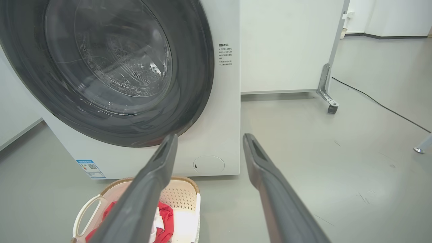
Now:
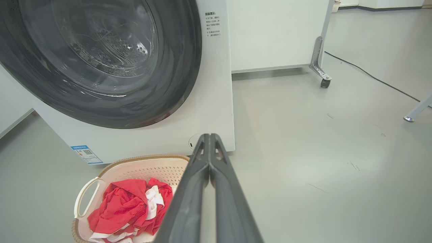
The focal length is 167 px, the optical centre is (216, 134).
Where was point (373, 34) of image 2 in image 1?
[380, 62]
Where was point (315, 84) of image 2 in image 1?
[321, 109]
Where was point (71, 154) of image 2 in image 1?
[76, 167]
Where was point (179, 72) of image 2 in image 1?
[190, 97]
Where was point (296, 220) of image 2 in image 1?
out of view
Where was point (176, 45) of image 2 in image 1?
[188, 71]
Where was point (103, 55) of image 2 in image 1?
[118, 75]
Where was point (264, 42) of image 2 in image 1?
[272, 67]
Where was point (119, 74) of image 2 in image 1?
[133, 93]
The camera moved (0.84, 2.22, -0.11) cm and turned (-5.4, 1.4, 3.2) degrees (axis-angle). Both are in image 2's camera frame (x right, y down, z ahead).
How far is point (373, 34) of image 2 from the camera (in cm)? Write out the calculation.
Match in image 1: (380, 62)
Lens distortion: too large to triangulate
Depth ≈ 153.8 cm
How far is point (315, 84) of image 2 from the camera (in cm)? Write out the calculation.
Match in image 1: (321, 109)
Lens distortion: small
Corrected for the turn = (321, 109) rotated by (5.4, -1.4, -3.2) degrees = (315, 87)
Disparity in y = 87 − 84 = 3 px, too small to triangulate
Depth ≈ 100.8 cm
